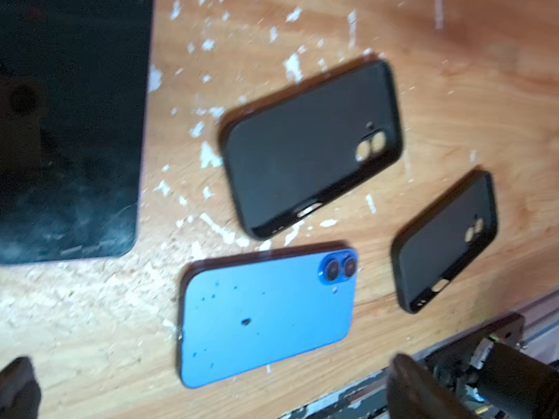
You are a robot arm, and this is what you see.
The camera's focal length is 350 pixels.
what is distance of the surface at (85, 88) to the camera
Use centimetres. Roughly is fine.
14
how far apart the surface at (142, 74) and the surface at (534, 72)
Use centimetres. Roughly is fine.
44
distance from the surface at (395, 348) to the surface at (85, 88), in centimetres? Roughly is fine.
34
I'd like the distance from the camera to the surface at (404, 275). Use centimetres. Roughly is fine.
34
Which is at a greater distance from the camera, the surface at (21, 276) or the surface at (534, 72)?
surface at (534, 72)
So how far away from us is the surface at (142, 74) in this picture, in centimetres? Roughly is fine.
16
camera to the surface at (395, 348) distance pls
Use centimetres. Roughly is fine.
37
